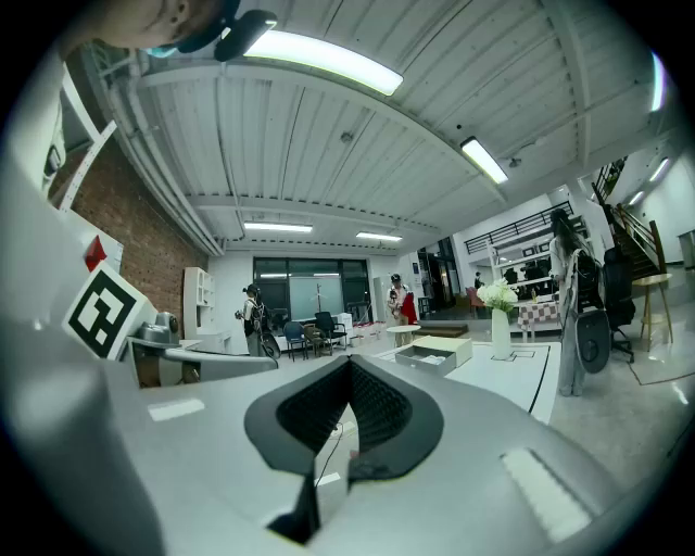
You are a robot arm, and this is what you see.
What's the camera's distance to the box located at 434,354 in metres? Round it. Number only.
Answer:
0.6
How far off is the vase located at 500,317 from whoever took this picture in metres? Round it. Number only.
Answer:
0.5
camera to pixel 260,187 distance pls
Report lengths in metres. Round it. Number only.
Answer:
2.1
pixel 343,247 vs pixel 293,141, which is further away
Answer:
pixel 343,247
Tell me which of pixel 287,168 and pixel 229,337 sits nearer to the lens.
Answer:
pixel 287,168
